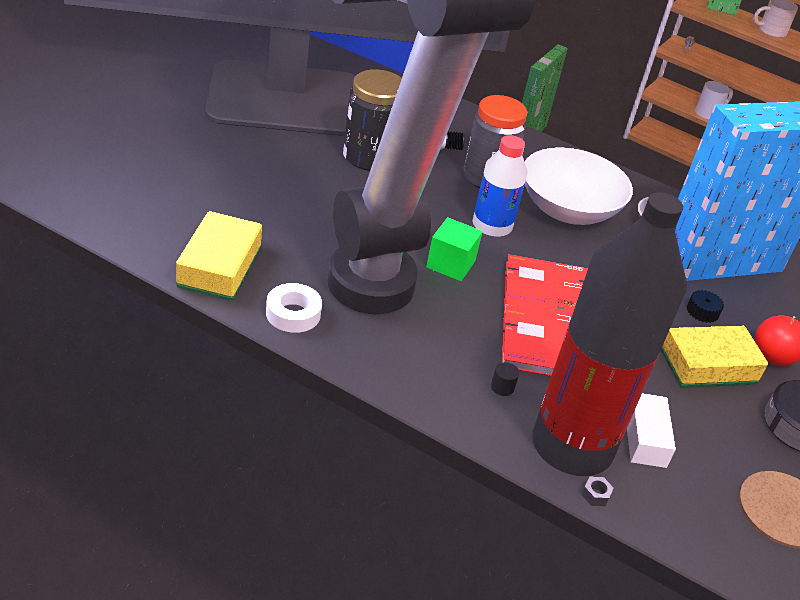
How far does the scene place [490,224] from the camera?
51.14 inches

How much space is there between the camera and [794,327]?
116.7cm

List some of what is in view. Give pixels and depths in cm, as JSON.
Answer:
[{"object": "bottle", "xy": [612, 342], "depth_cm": 90.7}, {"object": "gear", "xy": [705, 306], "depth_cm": 123.2}]

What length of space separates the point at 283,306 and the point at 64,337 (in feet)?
3.700

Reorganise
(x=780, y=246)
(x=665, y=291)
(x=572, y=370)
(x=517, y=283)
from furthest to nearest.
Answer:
(x=780, y=246) > (x=517, y=283) > (x=572, y=370) > (x=665, y=291)

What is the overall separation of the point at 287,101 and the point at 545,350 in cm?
57.7

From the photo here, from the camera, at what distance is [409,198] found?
106.2 centimetres

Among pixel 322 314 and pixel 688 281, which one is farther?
pixel 688 281

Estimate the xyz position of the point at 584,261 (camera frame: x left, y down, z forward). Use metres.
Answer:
(-0.236, -0.049, 1.297)

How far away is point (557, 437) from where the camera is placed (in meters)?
1.006

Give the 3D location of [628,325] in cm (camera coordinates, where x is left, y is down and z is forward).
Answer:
(-20.1, 2.2, 89.0)

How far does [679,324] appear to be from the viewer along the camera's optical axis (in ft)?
4.031

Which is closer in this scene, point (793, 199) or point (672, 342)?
point (672, 342)

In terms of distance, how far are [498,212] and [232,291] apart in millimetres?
360

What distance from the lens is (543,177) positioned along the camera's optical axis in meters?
1.399

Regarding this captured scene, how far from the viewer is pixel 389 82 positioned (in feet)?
4.372

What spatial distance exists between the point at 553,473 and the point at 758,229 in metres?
0.463

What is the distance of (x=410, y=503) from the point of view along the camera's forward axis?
6.320 ft
